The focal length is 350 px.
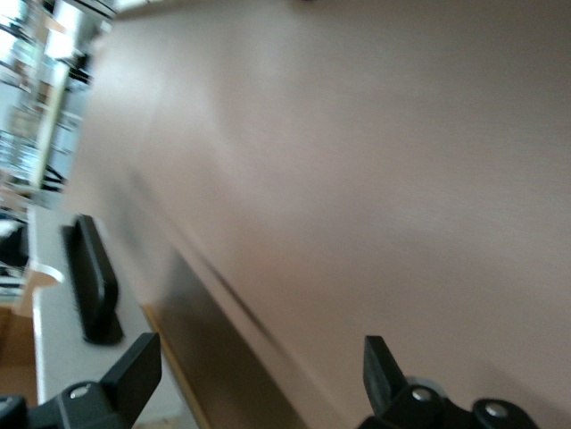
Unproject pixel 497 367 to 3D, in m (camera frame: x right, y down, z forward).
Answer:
(0.117, 0.085, 0.191)

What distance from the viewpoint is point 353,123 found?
0.975 feet

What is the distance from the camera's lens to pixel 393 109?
27.0 cm

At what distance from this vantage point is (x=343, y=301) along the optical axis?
0.905ft

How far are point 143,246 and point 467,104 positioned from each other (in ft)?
1.833

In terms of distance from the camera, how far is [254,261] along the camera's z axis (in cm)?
36.8

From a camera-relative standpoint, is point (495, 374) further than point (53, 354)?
No

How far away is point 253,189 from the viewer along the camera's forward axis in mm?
391

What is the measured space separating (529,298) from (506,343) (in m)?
0.029

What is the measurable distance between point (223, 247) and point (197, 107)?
0.812 feet

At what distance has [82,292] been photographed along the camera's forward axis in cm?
32.1

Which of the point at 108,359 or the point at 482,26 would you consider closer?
the point at 482,26

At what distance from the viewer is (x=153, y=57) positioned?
2.462ft

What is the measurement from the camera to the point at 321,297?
29.3 centimetres

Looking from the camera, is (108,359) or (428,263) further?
(108,359)

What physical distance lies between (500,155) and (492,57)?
0.216 feet

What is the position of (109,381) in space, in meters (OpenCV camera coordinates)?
(-0.059, 0.055, 0.114)

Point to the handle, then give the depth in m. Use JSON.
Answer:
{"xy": [88, 276], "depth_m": 0.330}
